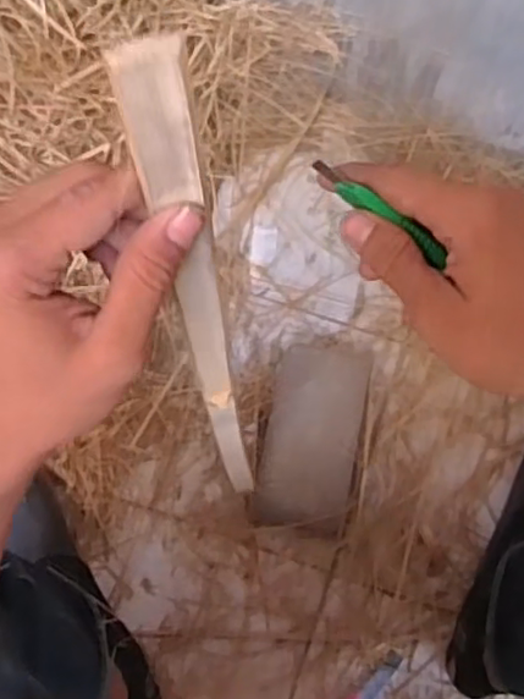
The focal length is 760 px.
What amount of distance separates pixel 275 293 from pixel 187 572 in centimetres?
36.1

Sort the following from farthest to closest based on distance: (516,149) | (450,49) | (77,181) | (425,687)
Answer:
1. (516,149)
2. (450,49)
3. (425,687)
4. (77,181)

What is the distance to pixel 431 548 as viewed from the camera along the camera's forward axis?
86.1 centimetres

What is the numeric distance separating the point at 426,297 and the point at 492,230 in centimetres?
4.0

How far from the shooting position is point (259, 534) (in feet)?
2.914

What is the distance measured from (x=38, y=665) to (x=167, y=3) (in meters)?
0.734

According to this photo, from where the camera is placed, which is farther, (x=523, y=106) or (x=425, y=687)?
(x=523, y=106)

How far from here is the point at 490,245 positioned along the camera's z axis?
1.078 ft

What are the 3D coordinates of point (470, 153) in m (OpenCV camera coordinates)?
(0.278, -0.259, 1.019)

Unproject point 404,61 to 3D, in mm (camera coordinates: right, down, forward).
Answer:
(176, -351, 949)

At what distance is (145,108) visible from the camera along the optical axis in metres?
0.242

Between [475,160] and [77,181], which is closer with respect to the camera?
[77,181]

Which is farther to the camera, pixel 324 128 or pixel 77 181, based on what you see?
pixel 324 128

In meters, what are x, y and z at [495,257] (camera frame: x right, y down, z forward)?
(0.101, -0.040, 0.328)

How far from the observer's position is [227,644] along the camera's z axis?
84.6 cm

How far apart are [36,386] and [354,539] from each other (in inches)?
25.25

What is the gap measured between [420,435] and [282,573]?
0.231 metres

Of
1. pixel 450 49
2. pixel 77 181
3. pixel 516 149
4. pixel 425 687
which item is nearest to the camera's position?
pixel 77 181

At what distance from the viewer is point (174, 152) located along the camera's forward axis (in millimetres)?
264

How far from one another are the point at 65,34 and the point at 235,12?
209 mm

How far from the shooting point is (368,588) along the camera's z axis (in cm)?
85.2

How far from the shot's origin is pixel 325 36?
93.2 cm

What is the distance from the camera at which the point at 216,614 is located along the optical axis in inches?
33.76
